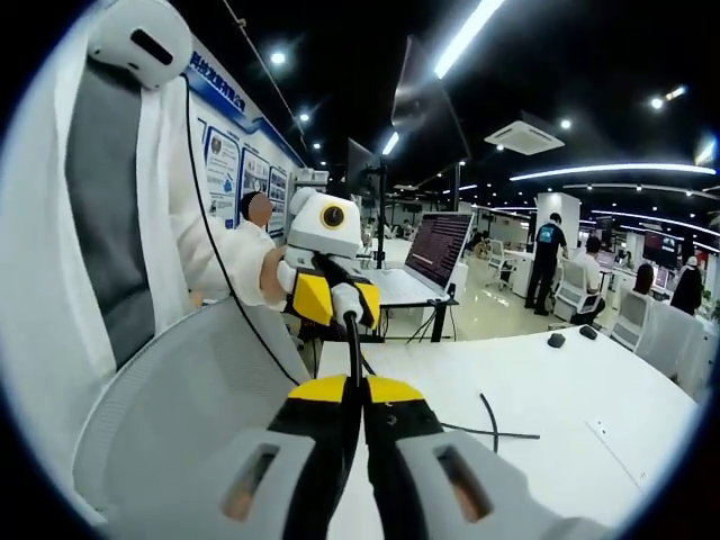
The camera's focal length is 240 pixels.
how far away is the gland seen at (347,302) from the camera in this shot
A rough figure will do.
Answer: 15 cm
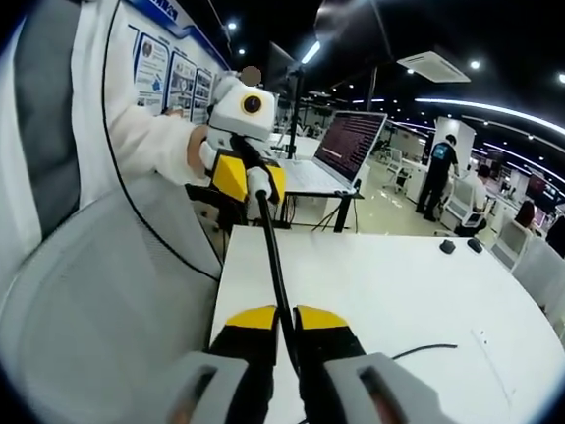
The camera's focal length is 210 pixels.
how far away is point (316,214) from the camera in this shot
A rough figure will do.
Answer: 224 cm
